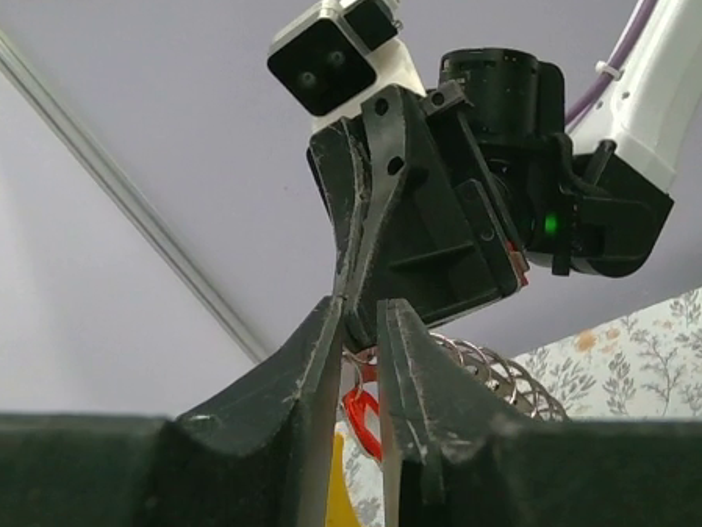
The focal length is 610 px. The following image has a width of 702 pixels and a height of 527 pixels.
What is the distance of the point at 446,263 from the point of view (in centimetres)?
23.1

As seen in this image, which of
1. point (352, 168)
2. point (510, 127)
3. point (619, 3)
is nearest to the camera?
point (352, 168)

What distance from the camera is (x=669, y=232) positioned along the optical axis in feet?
2.538

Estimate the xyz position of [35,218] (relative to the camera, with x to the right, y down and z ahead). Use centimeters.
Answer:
(-45.2, -6.5, 87.7)

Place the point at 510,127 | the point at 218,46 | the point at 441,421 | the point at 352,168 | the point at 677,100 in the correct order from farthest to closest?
the point at 218,46, the point at 677,100, the point at 510,127, the point at 352,168, the point at 441,421

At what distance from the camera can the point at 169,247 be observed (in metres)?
1.021

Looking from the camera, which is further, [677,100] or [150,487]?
[677,100]

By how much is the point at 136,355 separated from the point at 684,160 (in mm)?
795

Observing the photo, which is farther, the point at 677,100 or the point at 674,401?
the point at 674,401

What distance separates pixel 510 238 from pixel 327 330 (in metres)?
0.146

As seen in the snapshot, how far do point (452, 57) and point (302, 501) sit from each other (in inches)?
11.62

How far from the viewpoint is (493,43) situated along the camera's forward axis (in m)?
0.722

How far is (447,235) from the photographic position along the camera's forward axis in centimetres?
24.1

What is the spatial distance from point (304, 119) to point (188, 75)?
0.184m

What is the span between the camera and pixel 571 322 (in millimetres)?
869

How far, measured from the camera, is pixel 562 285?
2.777ft

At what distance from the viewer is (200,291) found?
104.2 centimetres

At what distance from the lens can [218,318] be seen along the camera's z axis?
1.061 meters

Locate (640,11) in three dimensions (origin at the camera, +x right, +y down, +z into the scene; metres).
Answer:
(0.184, -0.160, 0.371)

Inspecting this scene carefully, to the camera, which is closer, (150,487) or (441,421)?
(150,487)

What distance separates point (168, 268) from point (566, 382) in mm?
648

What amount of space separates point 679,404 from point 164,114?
0.781 meters

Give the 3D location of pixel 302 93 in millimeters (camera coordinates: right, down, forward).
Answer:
(-23, -81, 286)
